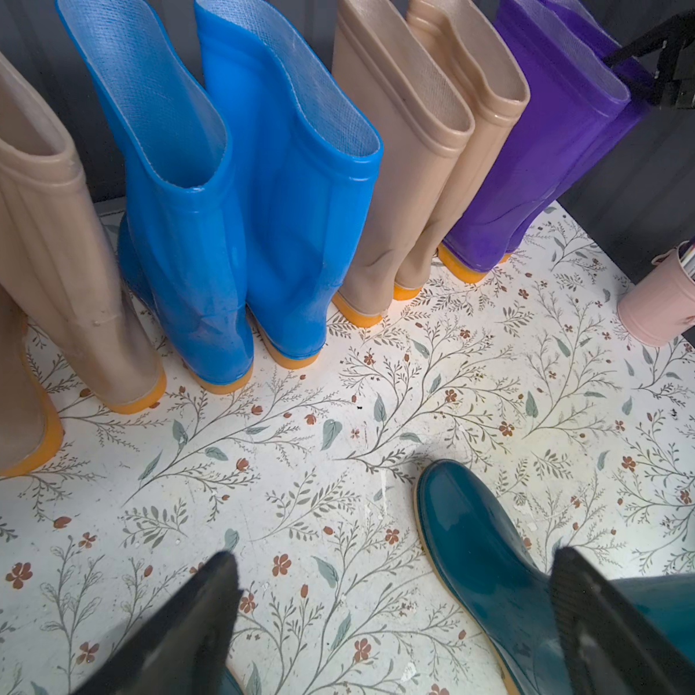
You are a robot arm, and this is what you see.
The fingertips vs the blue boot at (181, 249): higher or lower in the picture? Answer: Lower
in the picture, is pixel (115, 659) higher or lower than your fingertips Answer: Lower
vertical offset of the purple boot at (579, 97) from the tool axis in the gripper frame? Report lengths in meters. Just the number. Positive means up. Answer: 0.116
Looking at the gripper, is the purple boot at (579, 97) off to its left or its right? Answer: right
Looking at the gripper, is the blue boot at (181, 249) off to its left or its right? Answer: left
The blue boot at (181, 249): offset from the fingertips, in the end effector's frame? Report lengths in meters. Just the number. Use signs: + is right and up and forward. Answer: -0.116, 0.035, 0.153
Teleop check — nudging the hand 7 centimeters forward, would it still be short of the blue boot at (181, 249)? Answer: Yes
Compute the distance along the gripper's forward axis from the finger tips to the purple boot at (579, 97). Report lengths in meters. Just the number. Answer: 0.333
